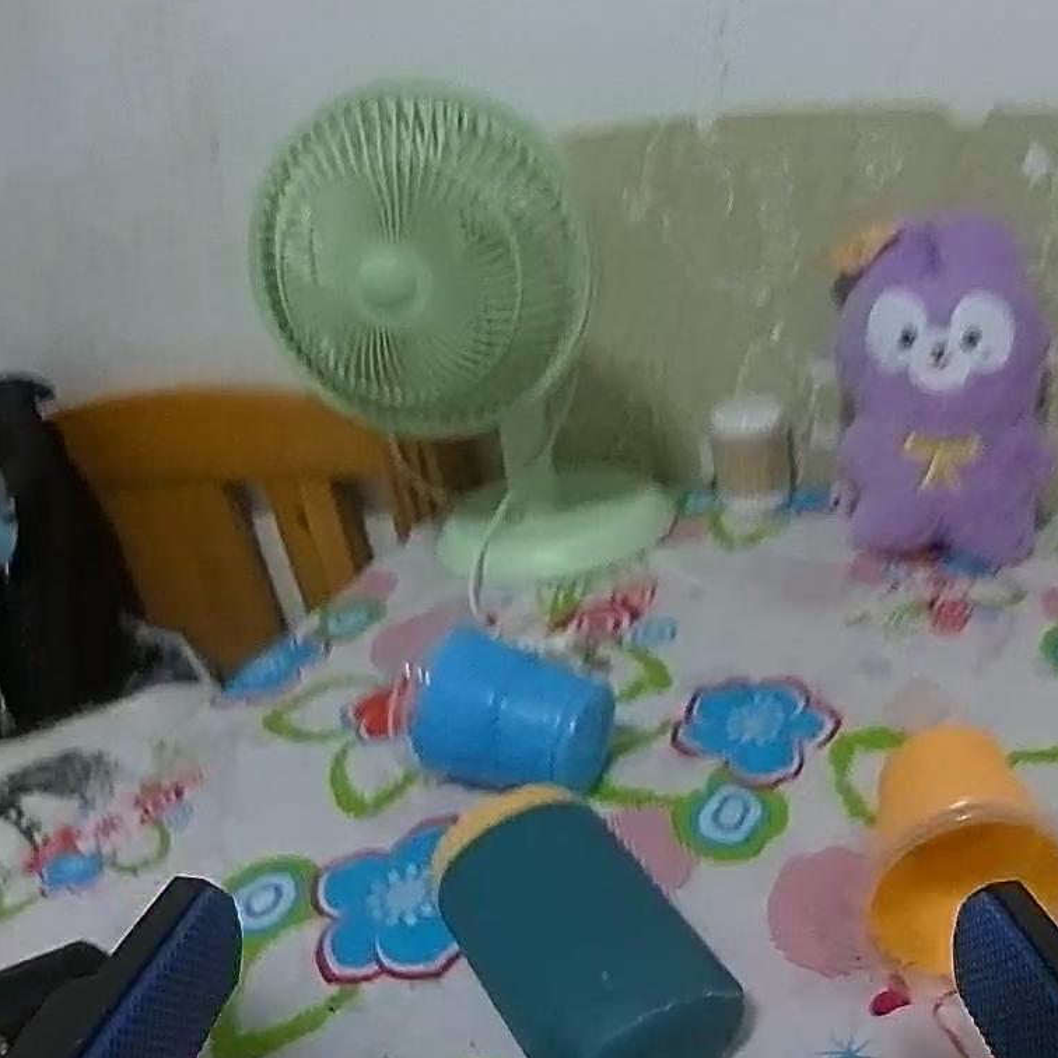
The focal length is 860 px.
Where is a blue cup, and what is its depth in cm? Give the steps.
Position in the image: (504, 717)
Edges: (420, 690), (607, 752)
Apparent size = √((607 - 420)² + (752 - 690)²) = 197 px
Real size ≈ 8.5 cm
Distance from the camera = focal length · real size / apparent size = 860 · 8.5 / 197 = 37.1 cm
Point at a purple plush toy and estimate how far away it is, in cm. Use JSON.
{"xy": [939, 337], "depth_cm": 46.5}
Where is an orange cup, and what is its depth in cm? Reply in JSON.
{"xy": [932, 773], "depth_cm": 27.0}
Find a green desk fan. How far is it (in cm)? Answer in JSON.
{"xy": [419, 242], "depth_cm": 42.6}
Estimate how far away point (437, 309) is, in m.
0.446
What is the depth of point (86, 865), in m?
0.373
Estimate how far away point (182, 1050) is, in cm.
8.7
